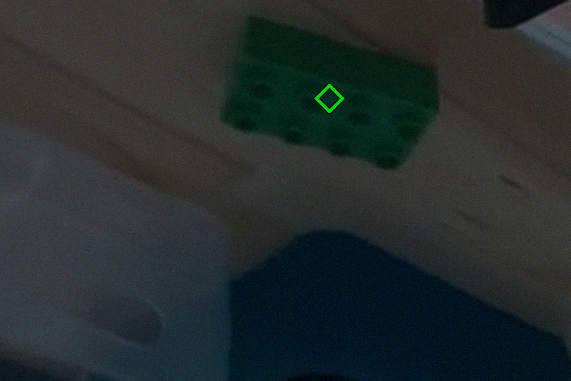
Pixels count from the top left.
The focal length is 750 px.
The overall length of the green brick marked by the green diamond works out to 64 mm.
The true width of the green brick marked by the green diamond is 36 mm.
